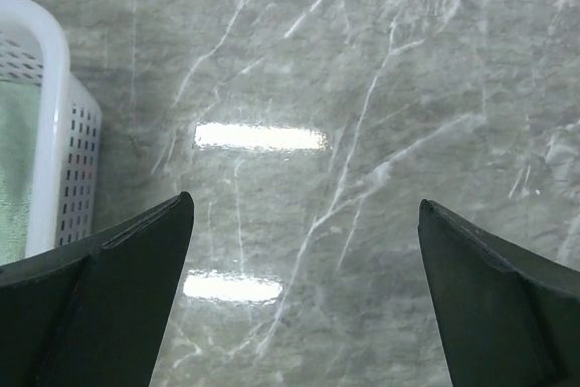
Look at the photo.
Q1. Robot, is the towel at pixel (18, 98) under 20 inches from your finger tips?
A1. Yep

